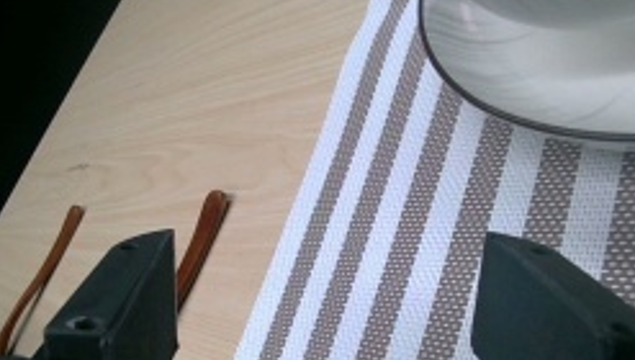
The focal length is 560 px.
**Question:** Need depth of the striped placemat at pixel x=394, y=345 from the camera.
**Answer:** Looks like 6.7 in.

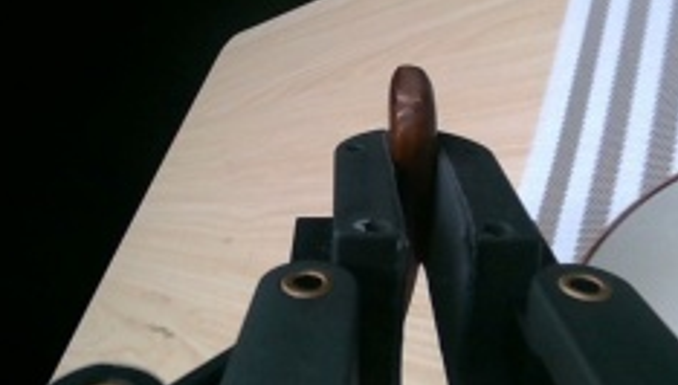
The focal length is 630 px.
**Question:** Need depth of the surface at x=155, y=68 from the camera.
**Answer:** Looks like 51.3 in.

